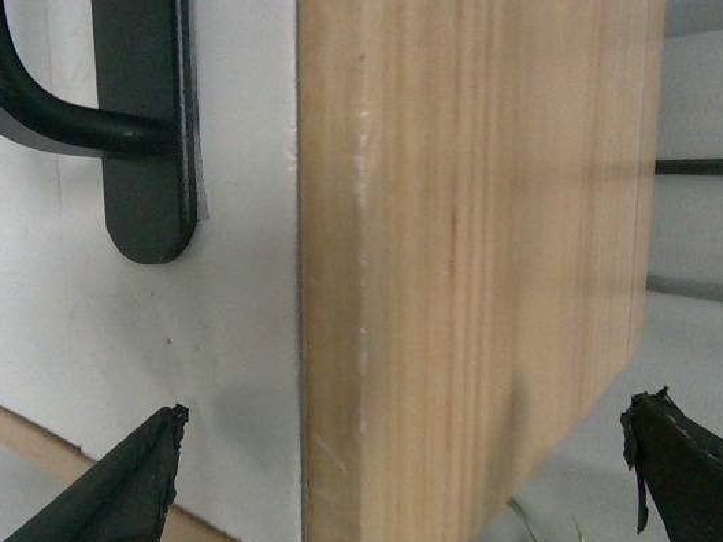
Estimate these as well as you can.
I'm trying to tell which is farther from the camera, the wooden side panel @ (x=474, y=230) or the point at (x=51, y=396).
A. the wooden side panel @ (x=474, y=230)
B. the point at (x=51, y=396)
B

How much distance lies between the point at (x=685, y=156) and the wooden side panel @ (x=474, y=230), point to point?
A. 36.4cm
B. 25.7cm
B

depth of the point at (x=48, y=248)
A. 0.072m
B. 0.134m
B

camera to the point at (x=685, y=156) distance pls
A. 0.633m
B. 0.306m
B

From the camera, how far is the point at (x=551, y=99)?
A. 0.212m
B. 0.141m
B

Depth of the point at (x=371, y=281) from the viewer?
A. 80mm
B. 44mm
A

